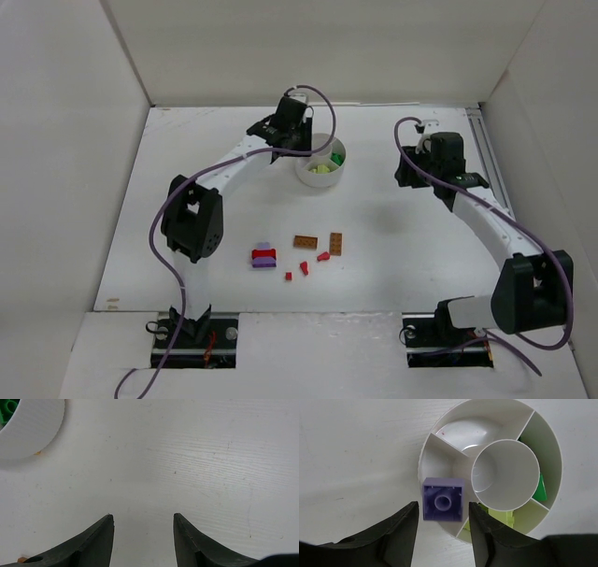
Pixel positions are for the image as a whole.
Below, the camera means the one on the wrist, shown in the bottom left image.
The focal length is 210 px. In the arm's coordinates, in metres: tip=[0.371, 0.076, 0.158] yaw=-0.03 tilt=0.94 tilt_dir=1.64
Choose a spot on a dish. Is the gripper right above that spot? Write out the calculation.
Dish: at (31, 420)
Spot straight below the gripper: (161, 512)
Offset right in the picture ≈ -0.130 m
Offset up in the picture ≈ 0.102 m
Picture right, in the arm's axes = (cos(yaw), sin(yaw)) = (cos(-0.03), sin(-0.03)) = (1.000, -0.030)
Picture up, in the arm's axes = (-sin(yaw), cos(yaw)) = (0.030, 1.000)
Move = offset right × picture right + offset up × picture up = -0.130 × (1.000, -0.030) + 0.102 × (0.030, 1.000) = (-0.127, 0.106) m
Target = tip + move = (0.371, 0.076) + (-0.127, 0.106) = (0.244, 0.182) m
Length of the move = √((-0.127)² + 0.106²) = 0.165 m
Lined up (within 0.02 m)? 0.165 ≥ 0.02, so no
